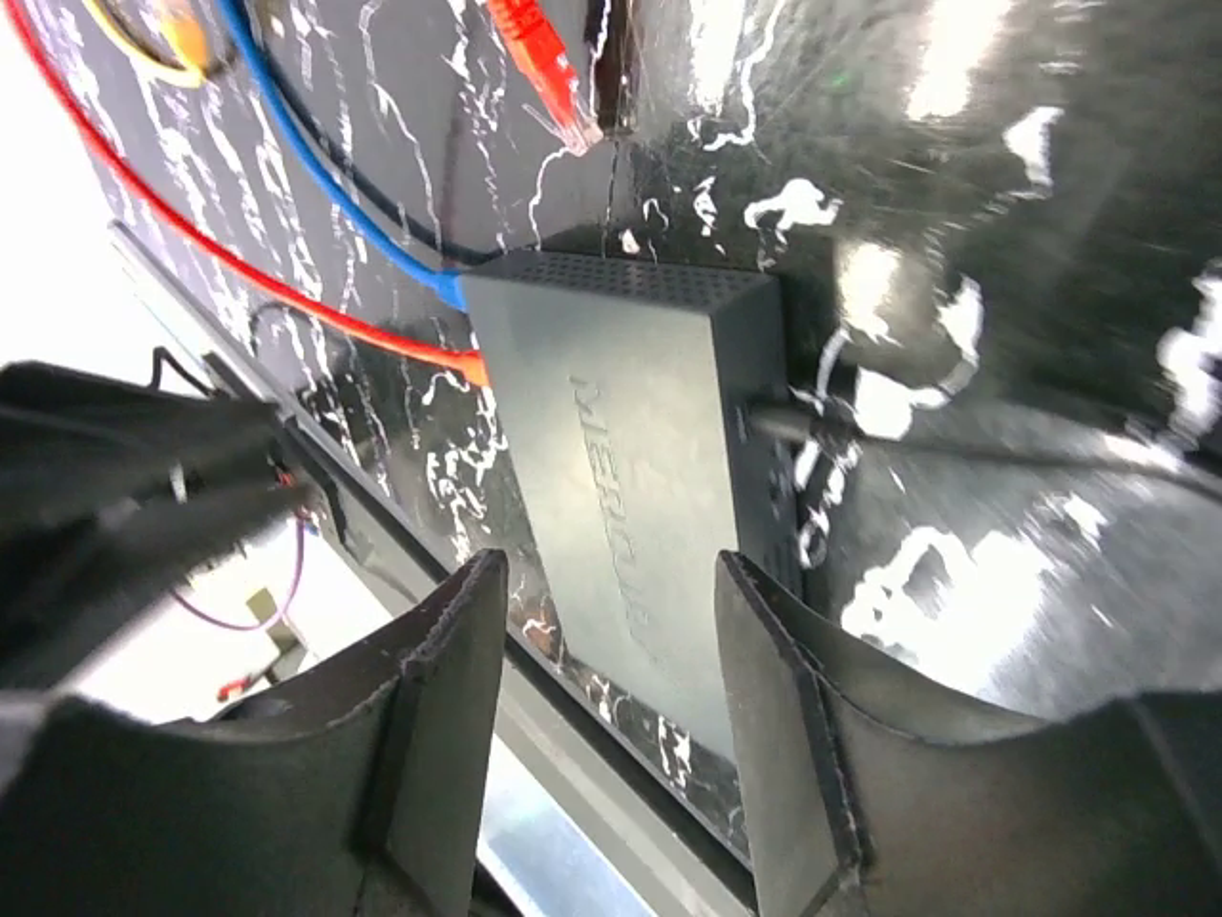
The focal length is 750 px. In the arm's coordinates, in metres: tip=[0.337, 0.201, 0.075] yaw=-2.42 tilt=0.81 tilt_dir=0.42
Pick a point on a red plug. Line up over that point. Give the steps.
Red plug: pixel (537, 48)
Going straight down, the gripper lands at: (753, 461)
Gap right in the image: about -0.081 m
Gap up in the image: about 0.076 m
Image right, in the arm's axes = (cos(yaw), sin(yaw)) = (cos(-2.42), sin(-2.42)) = (-0.751, -0.661)
Image up, in the arm's axes = (-sin(yaw), cos(yaw)) = (0.661, -0.751)
Move = gap right * image right + gap up * image up = -0.081 * (-0.751, -0.661) + 0.076 * (0.661, -0.751) = (0.111, -0.004) m
Goal = tip + move = (0.337, 0.201) + (0.111, -0.004) = (0.448, 0.197) m
Distance to move = sqrt(0.111^2 + (-0.004)^2) = 0.111 m
Lined up before moving (within 0.02 m)? 0.111 >= 0.02, so no
